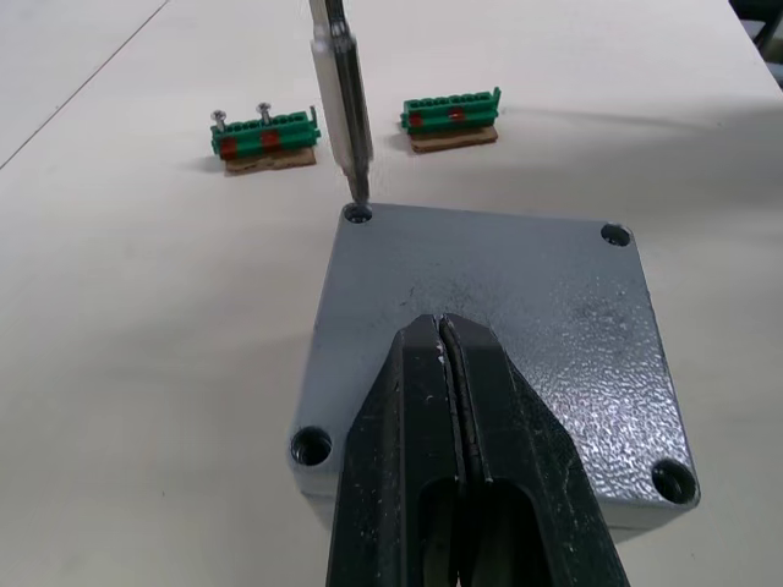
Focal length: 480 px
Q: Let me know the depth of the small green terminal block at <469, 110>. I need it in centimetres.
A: ~22.7 centimetres.
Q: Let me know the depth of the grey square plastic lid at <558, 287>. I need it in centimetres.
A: ~11.2 centimetres.
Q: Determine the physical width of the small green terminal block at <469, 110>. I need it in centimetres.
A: ~1.6 centimetres.
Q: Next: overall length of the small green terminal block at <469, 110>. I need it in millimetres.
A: ~46 millimetres.
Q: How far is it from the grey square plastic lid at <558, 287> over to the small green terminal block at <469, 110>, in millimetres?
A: ~143 millimetres.
